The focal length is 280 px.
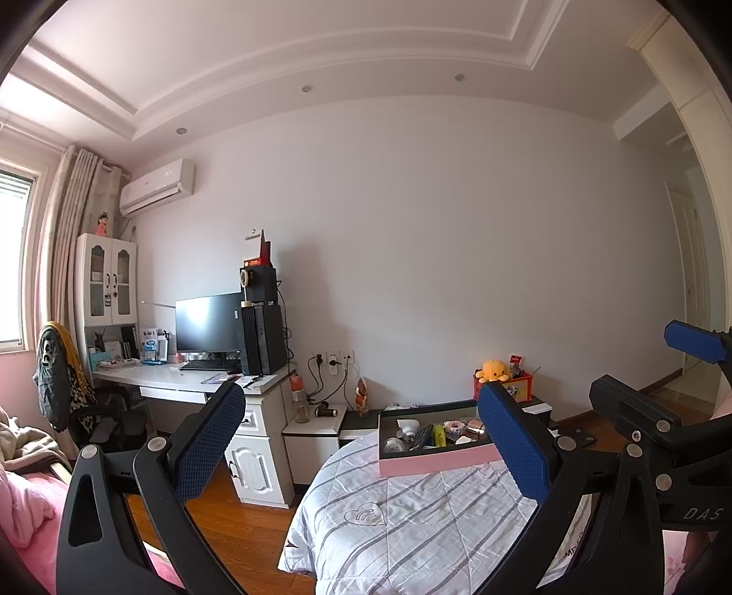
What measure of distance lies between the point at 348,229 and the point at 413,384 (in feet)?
3.305

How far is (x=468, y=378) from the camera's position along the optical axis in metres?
1.579

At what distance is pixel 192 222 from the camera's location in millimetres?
1792

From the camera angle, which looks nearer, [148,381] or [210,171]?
[148,381]

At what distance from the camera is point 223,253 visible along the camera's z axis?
5.747ft

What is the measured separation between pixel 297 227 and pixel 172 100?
147.6 centimetres

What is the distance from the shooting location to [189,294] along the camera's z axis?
1767 millimetres

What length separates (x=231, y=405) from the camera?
0.098m

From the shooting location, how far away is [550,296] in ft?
5.073

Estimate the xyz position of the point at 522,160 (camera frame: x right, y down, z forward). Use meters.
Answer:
(1.170, -1.008, 1.591)

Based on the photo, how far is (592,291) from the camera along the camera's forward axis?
1510mm

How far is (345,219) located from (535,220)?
1272 mm

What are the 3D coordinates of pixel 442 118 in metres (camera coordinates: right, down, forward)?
(0.595, -1.303, 1.649)

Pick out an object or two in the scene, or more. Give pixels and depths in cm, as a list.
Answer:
- grey-striped white quilt (412,517): 34.2 cm
- pink box (439,460): 47.3 cm

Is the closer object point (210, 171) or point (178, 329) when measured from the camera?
point (178, 329)

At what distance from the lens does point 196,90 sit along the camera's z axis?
4.408ft

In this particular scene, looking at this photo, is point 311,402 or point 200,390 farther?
point 311,402

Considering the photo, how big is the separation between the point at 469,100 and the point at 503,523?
2389 mm
